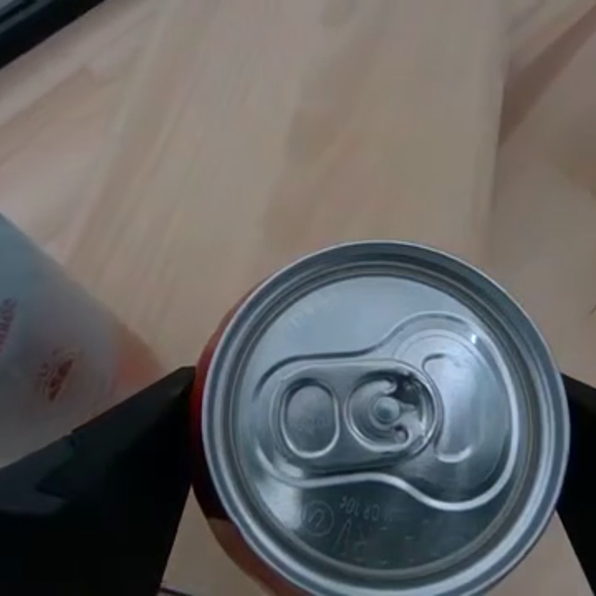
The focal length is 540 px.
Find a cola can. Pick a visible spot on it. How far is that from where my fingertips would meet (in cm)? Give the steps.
Where the fingertips would meet: at (366, 396), depth ≈ 11.0 cm
Cola can: at (381, 429), depth ≈ 8.0 cm
Ahead = object depth − fingertip depth = 8.0 − 11.0 = -3.0 cm
Right of the fingertips ≈ 0.0 cm
Down from the fingertips ≈ 0.0 cm
Distance = √(ahead² + right² + down²) = √((-3.0)² + 0.0² + 0.0²) = 3.0 cm
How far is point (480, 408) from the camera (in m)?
0.08
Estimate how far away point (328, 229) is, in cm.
24.9
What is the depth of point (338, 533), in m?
0.07
